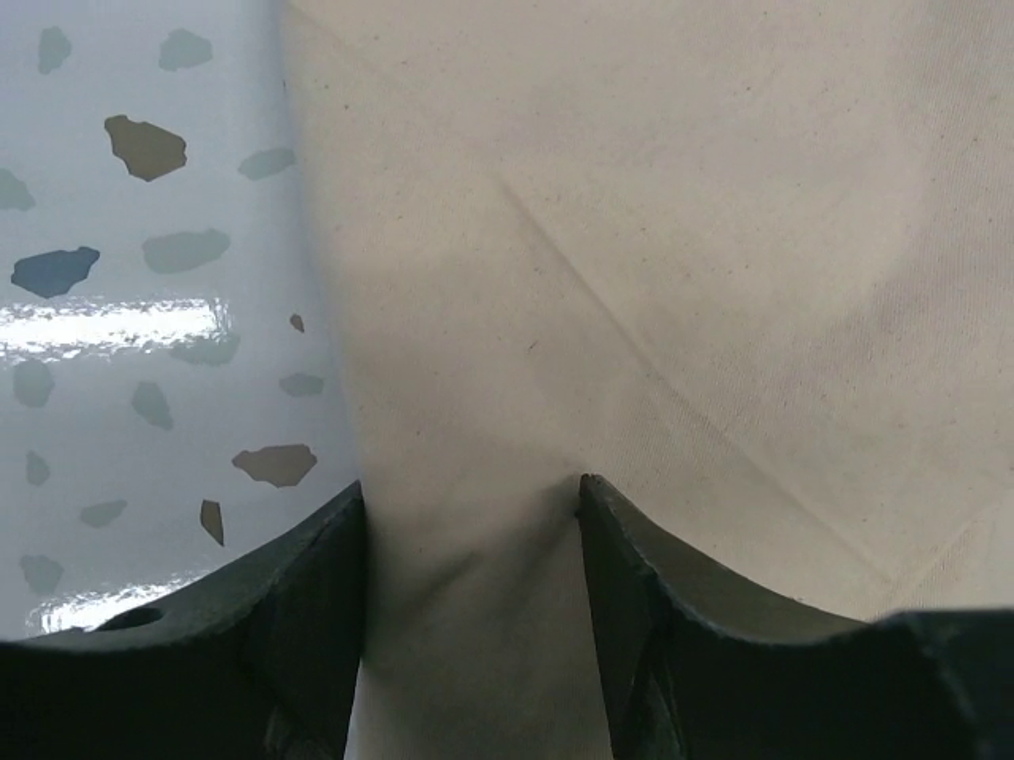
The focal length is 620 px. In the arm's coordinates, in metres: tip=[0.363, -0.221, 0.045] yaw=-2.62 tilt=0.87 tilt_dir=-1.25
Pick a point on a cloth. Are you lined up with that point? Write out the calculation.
Cloth: at (677, 249)
Going straight down, the gripper lands at: (474, 480)
Offset right in the picture ≈ 0.055 m
Offset up in the picture ≈ 0.062 m
Picture right, in the arm's axes = (cos(yaw), sin(yaw)) = (cos(-2.62), sin(-2.62)) = (-0.867, -0.498)
Picture up, in the arm's axes = (-sin(yaw), cos(yaw)) = (0.498, -0.867)
Move = offset right × picture right + offset up × picture up = 0.055 × (-0.867, -0.498) + 0.062 × (0.498, -0.867) = (-0.017, -0.081) m
New position = tip + move = (0.363, -0.221) + (-0.017, -0.081) = (0.346, -0.302) m
Distance to move = √((-0.017)² + (-0.081)²) = 0.083 m
Lined up (within 0.02 m)? 0.083 ≥ 0.02, so no
